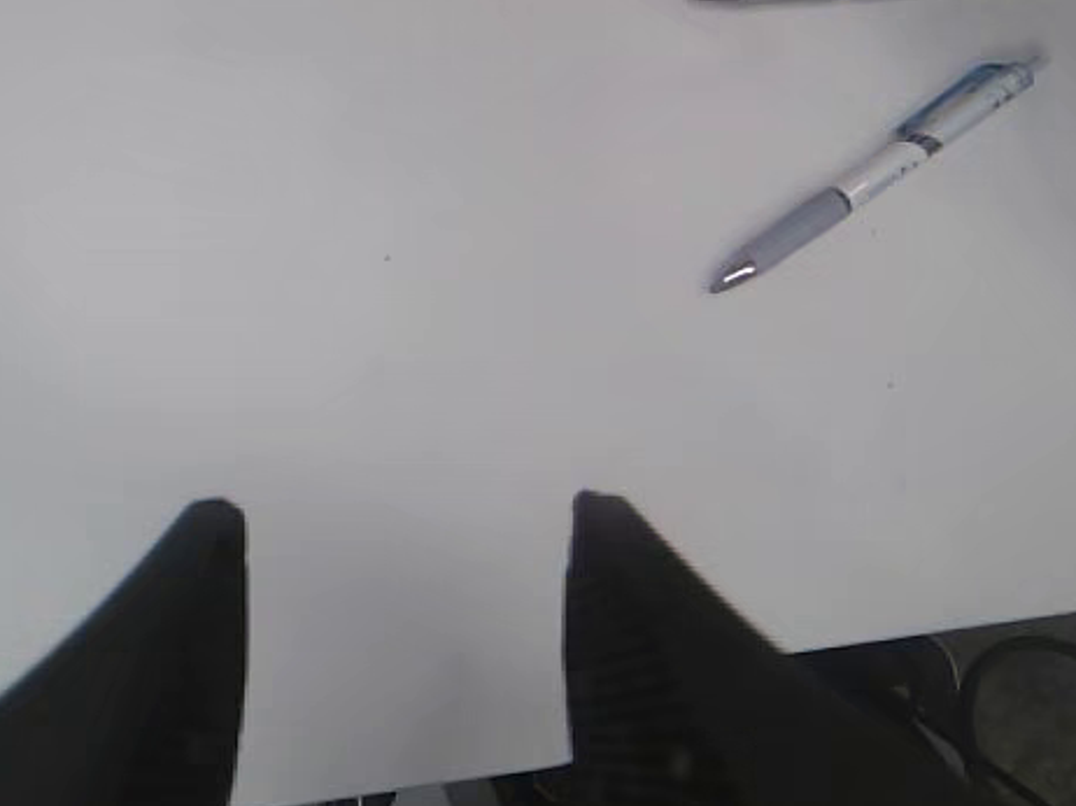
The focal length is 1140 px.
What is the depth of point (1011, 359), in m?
0.403
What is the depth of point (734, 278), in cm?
39.1
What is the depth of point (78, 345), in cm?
38.0
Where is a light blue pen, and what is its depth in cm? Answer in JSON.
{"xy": [993, 85], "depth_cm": 40.6}
